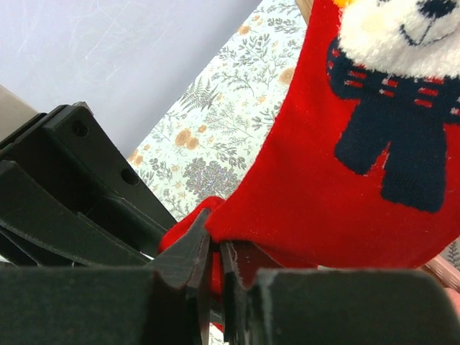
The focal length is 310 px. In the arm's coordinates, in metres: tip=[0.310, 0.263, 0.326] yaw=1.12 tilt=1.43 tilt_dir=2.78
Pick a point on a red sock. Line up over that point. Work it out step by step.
Red sock: pixel (387, 161)
Going straight down, the gripper lands at: (366, 300)
Gap right in the picture ≈ 0.076 m
Gap up in the picture ≈ 0.000 m
Picture right, in the arm's axes = (cos(yaw), sin(yaw)) = (cos(1.12), sin(1.12)) = (0.436, 0.900)
Picture up, in the arm's axes = (-sin(yaw), cos(yaw)) = (-0.900, 0.436)
Move = gap right * picture right + gap up * picture up = 0.076 * (0.436, 0.900) + 0.000 * (-0.900, 0.436) = (0.033, 0.068) m
Target = tip + move = (0.310, 0.263) + (0.033, 0.068) = (0.343, 0.331) m
Length of the move = sqrt(0.033^2 + 0.068^2) = 0.076 m
Lined up before the move (within 0.02 m)? 0.076 >= 0.02, so no
